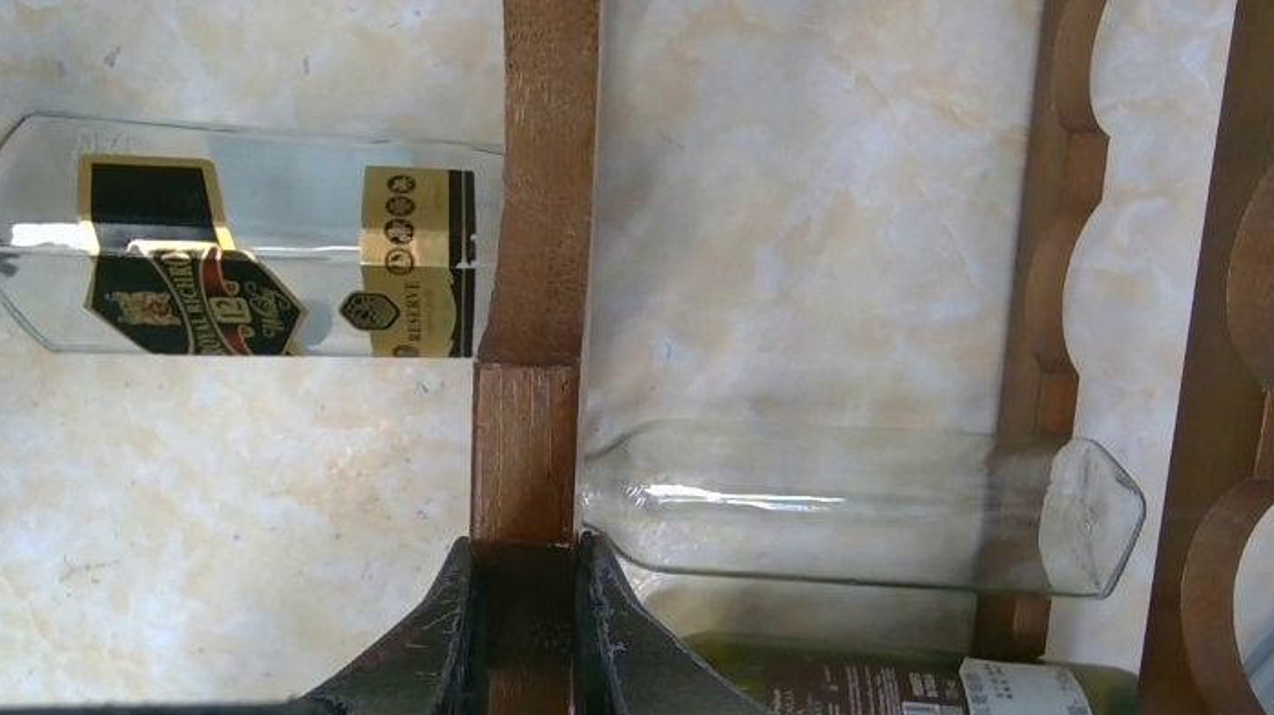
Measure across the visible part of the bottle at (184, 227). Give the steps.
Physical size ≈ 7.6 cm
Edges: (176, 352), (192, 125)
Size in pixels = √((192 - 176)² + (352 - 125)²) = 228 px
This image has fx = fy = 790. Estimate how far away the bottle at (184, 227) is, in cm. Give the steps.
Distance from the camera = focal length · physical size / size in pixels = 790 · 7.6 / 228 = 26.3 cm
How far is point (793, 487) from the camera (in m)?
0.36
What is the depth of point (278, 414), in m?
0.38
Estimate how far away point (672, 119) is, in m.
0.36
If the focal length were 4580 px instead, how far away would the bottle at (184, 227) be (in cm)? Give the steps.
Distance from the camera = focal length · physical size / size in pixels = 4580 · 7.6 / 228 = 152.7 cm
